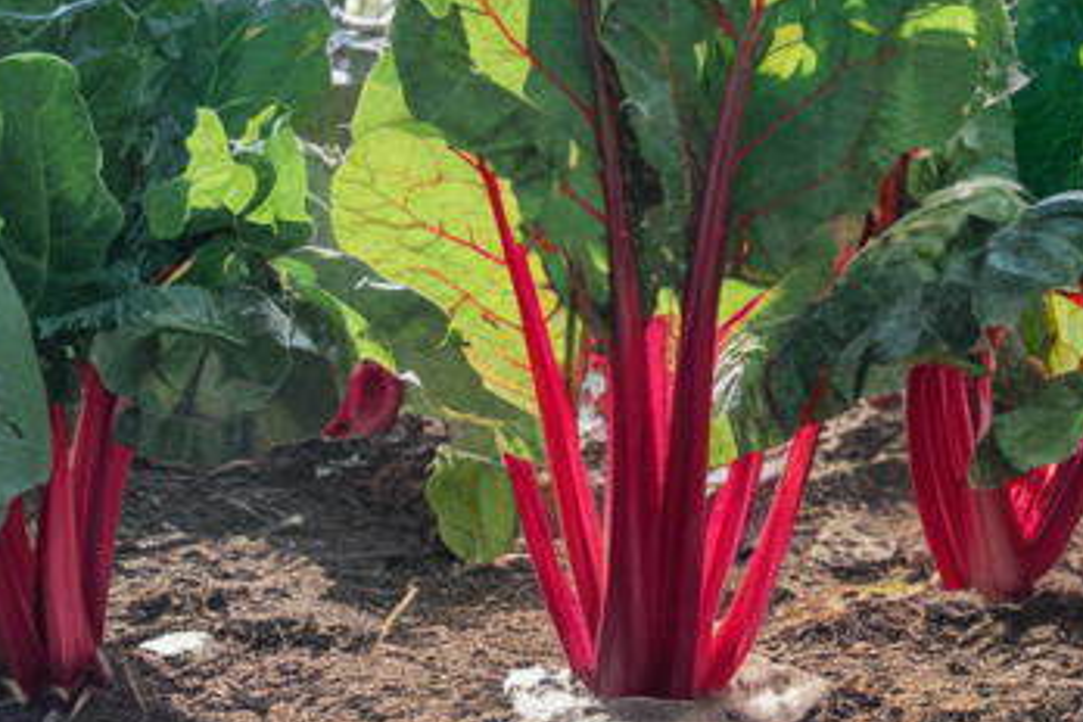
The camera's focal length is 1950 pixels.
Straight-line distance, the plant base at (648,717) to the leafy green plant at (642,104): 31.8 cm.
